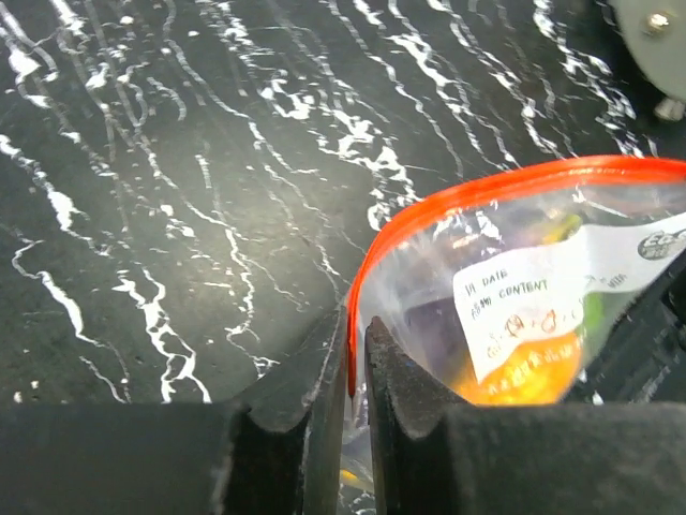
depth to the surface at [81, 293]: 321 mm
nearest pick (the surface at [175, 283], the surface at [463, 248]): the surface at [463, 248]
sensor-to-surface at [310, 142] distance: 382 mm
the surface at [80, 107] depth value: 342 mm
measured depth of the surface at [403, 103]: 410 mm
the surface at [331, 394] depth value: 99 mm
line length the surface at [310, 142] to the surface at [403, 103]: 95 mm
